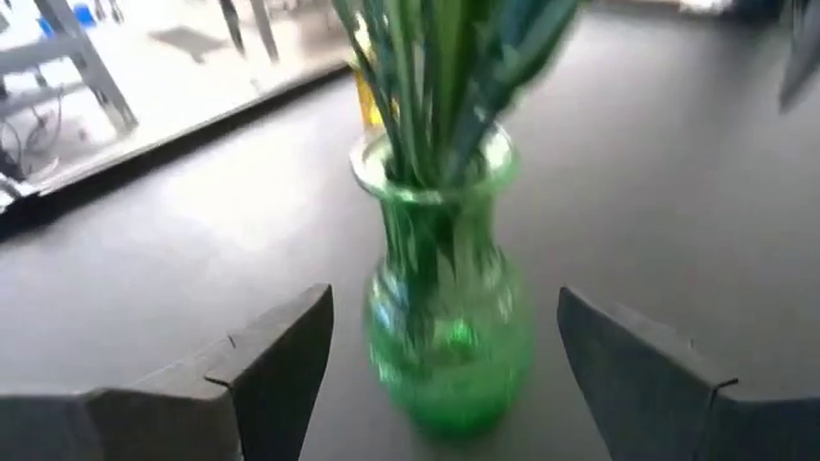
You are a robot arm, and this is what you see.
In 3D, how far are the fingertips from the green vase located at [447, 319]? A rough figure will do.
The gap is 4 cm.
